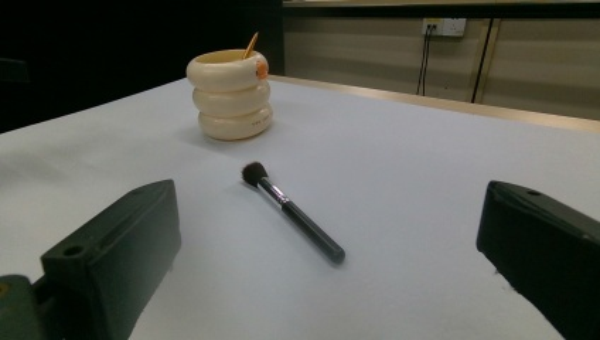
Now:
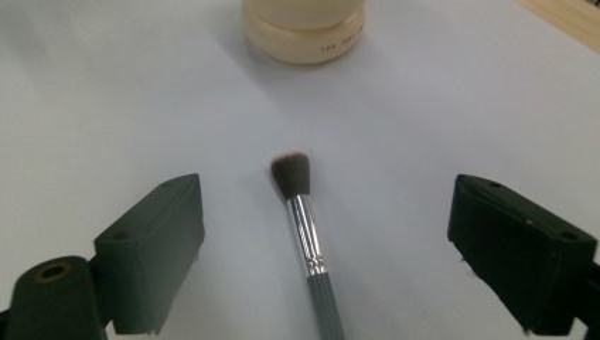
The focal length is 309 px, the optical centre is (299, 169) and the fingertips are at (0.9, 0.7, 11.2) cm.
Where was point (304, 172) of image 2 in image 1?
[261, 168]
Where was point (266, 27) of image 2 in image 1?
[216, 122]
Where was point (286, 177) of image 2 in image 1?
[252, 173]
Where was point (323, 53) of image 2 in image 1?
[253, 126]
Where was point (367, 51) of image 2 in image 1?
[279, 127]
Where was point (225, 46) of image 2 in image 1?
[191, 142]
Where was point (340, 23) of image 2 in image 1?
[258, 109]
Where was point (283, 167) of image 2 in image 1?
[248, 169]
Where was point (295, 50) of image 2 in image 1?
[235, 129]
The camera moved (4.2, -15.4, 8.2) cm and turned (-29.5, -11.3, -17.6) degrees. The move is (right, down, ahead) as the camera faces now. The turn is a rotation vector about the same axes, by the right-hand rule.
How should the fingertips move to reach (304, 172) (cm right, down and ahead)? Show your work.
Same point in image 1: (261, 168)
Lens distortion: small
With the camera's turn undone = (261, 168) rotated by (29.5, 11.3, 17.6) degrees = (351, -8)
Shift in y = -8 - 172 = -180 px
Pixels from centre = -8 - 169 = -177 px
Depth = (focal length * move down - pixels from centre * move ahead) / shift = (309 * (-15.4) - (-177) * 8.2) / (-180) = (-4758.6 - (-1451.4)) / (-180) = -3307.2 / (-180) = 18.4 cm
Right of the camera = (x - centre x) * depth / focal length = (304 - 299) * 18.4 / 309 = 0.3 cm
Down from the camera = (y - centre y) * depth / focal length = (172 - 169) * 18.4 / 309 = 0.2 cm
From the fingertips = (right, down, depth) - fingertips = (0.3, 0.2, 18.4) - (0.9, 0.7, 11.2) = (-0.6, -0.5, 7.2) cm
Would the fingertips close on that exact spot? no
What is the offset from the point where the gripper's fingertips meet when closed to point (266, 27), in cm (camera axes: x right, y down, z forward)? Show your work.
Same point in image 1: (216, 122)
Lens distortion: small
With the camera's turn undone = (216, 122) rotated by (29.5, 11.3, 17.6) degrees = (317, -88)
Shift in y = -88 - 27 = -115 px
Pixels from centre = -88 - 169 = -257 px
Depth = (focal length * move down - pixels from centre * move ahead) / shift = (309 * (-15.4) - (-257) * 8.2) / (-115) = (-4758.6 - (-2107.4)) / (-115) = -2651.2 / (-115) = 23.1 cm
Right of the camera = (x - centre x) * depth / focal length = (266 - 299) * 23.1 / 309 = -2.5 cm
Down from the camera = (y - centre y) * depth / focal length = (27 - 169) * 23.1 / 309 = -10.6 cm
From the fingertips = (right, down, depth) - fingertips = (-2.5, -10.6, 23.1) - (0.9, 0.7, 11.2) = (-3.4, -11.3, 11.9) cm
Would the fingertips close on that exact spot? no
